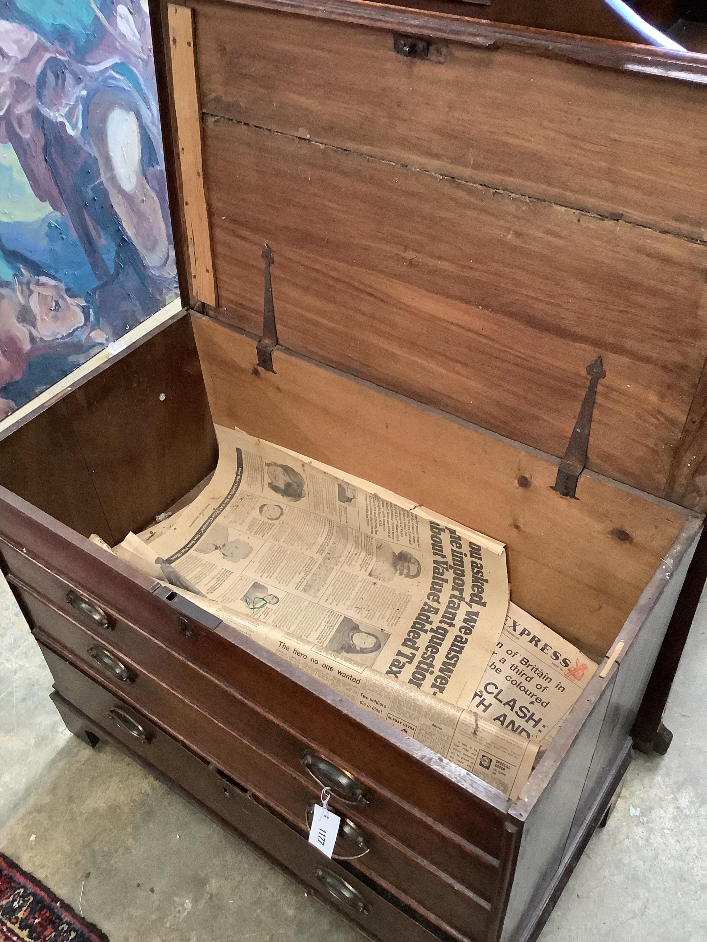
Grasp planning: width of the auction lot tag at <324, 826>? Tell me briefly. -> About 0.04 m, judging by the image.
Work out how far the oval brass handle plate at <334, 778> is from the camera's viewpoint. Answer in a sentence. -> The camera is 1.43 m from the oval brass handle plate at <334, 778>.
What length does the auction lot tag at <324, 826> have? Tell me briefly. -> Around 0.10 m, longest side.
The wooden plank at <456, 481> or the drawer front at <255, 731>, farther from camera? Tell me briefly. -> Looks like the wooden plank.
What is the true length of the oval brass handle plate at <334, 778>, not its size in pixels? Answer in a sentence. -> My estimate is 0.11 m.
